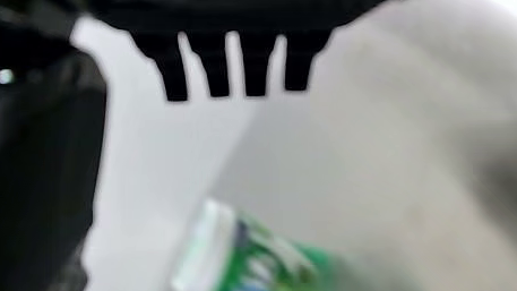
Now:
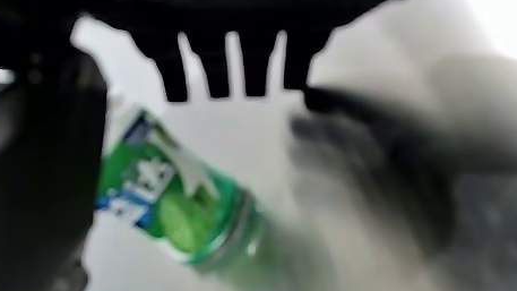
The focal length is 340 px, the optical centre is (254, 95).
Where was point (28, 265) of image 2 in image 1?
on the gripper
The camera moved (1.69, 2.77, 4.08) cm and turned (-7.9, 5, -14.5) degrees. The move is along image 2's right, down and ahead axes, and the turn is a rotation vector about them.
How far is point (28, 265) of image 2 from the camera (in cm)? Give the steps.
In image 1: it moves with the camera, so can't triangulate
Estimated depth ≈ 6.7 cm
